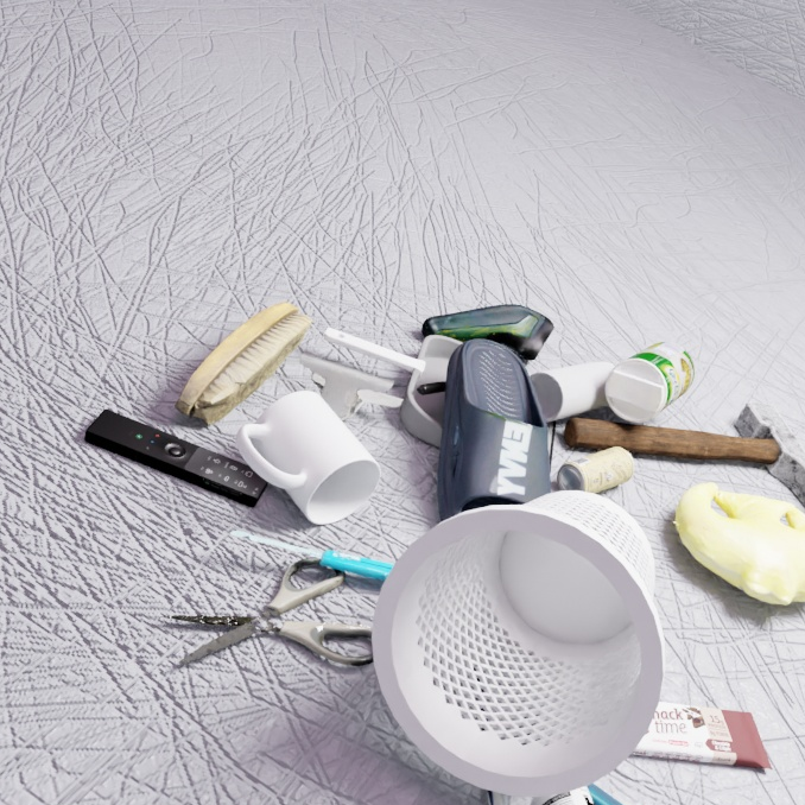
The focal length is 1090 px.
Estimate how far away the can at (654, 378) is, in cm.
117.5
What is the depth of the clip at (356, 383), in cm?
104.0
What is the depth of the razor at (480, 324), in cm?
121.6
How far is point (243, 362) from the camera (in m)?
0.989
